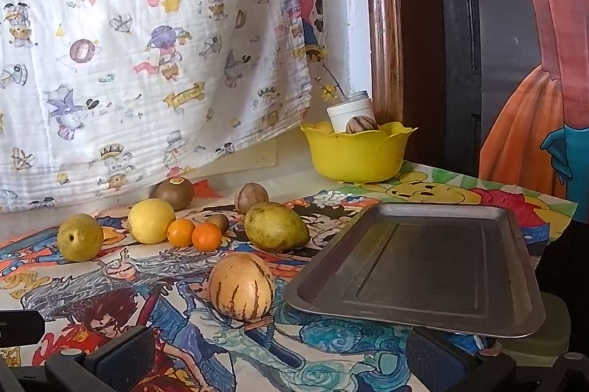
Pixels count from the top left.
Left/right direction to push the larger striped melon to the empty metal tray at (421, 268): right.
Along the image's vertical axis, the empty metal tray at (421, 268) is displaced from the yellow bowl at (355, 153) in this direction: down.
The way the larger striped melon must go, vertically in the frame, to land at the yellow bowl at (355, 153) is up.
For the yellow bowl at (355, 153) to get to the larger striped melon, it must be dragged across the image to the left.
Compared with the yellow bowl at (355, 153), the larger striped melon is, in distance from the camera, closer.
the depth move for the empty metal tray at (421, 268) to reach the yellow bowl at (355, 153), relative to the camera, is farther
